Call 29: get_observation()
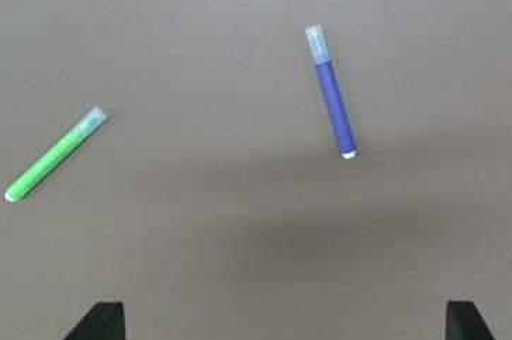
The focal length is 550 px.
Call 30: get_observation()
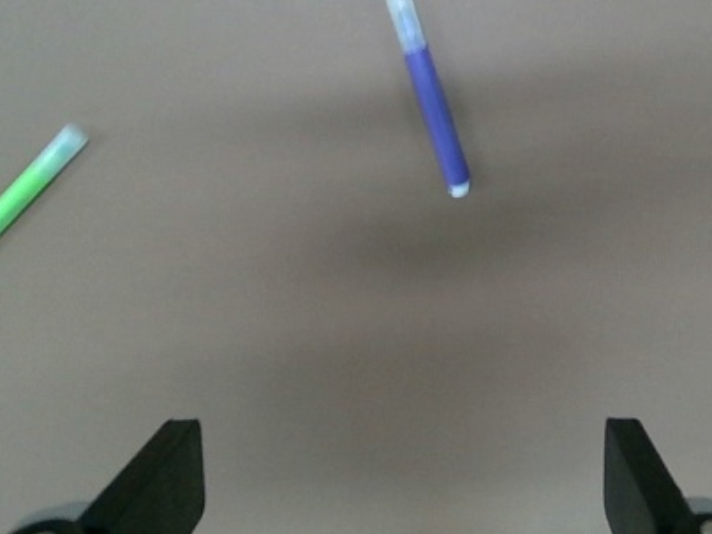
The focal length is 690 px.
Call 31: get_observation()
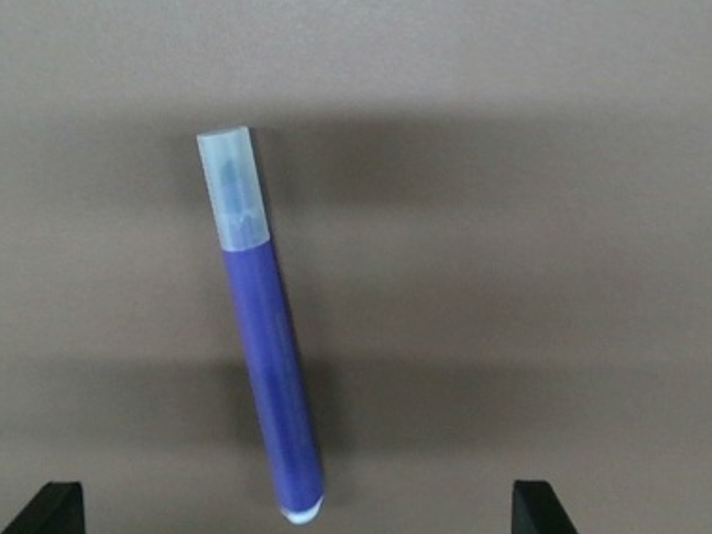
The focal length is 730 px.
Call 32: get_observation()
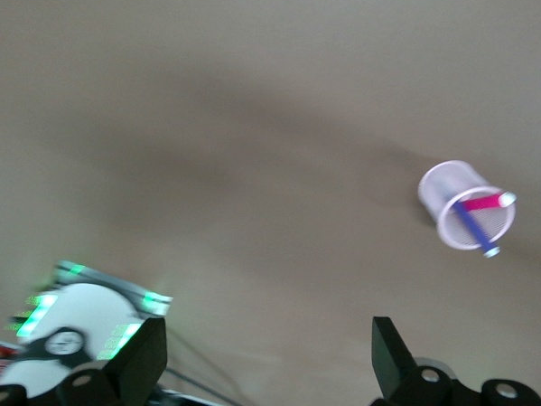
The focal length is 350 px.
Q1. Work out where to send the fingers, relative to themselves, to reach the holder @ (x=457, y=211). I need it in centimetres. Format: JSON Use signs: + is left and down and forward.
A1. {"left_cm": -22.5, "down_cm": -1.3, "forward_cm": 29.1}

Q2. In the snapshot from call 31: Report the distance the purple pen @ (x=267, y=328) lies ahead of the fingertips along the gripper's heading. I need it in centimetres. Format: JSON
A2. {"value_cm": 5.6}

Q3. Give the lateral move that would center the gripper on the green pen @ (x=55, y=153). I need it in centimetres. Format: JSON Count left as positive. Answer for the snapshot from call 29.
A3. {"left_cm": 25.3}

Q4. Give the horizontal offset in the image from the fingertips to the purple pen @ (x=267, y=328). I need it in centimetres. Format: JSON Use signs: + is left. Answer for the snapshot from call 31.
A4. {"left_cm": 1.3}

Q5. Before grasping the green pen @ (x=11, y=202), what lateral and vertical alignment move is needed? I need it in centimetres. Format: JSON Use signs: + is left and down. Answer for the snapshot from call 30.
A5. {"left_cm": 27.4, "down_cm": -2.2}

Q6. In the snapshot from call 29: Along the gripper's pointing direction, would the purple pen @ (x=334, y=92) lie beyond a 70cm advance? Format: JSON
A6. {"value": false}

